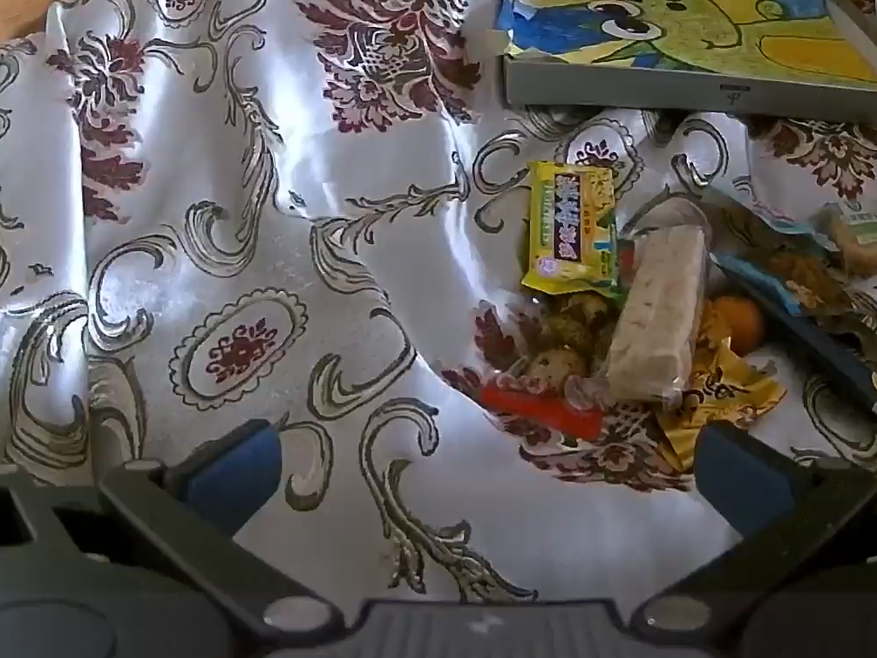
**Question:** What does the yellow snack near (572, 197) measure across?
**Answer:** About 2.0 in across.

**Question:** What is the direct line distance between the floral satin cloth near (243, 189) and the yellow snack near (572, 197)?
**Answer:** Best guess: 7.8 in.

